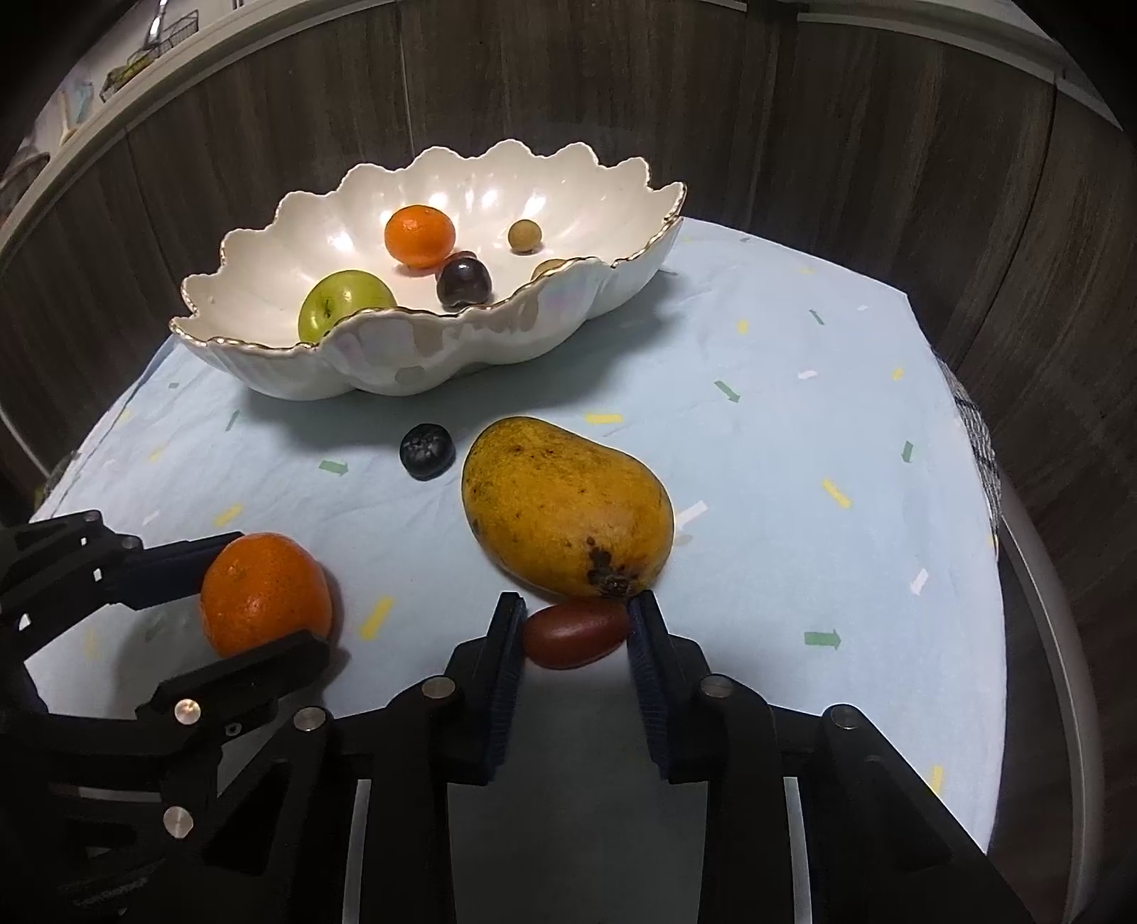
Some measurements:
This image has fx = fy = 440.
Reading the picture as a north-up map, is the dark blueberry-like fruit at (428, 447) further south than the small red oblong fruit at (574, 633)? No.
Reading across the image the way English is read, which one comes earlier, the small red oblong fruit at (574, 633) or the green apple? The green apple.
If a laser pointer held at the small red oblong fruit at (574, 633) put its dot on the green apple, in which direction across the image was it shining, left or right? Left.
